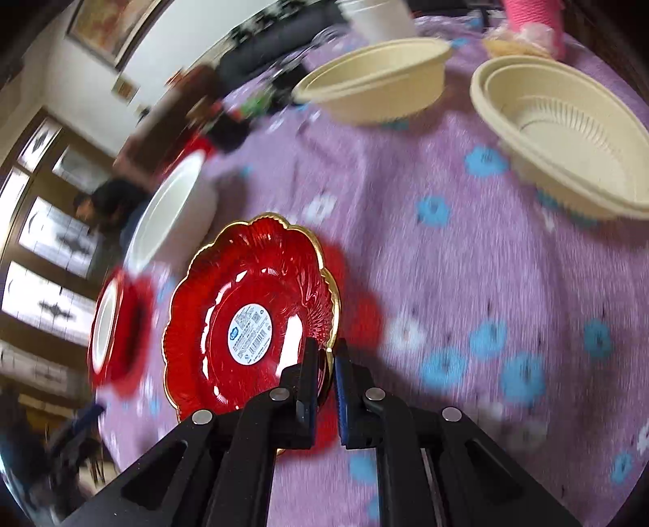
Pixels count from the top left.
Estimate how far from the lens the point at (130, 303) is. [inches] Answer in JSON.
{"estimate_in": 9.9}

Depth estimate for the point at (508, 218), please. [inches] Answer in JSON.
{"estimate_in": 3.8}

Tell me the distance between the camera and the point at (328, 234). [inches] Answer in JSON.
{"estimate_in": 6.3}

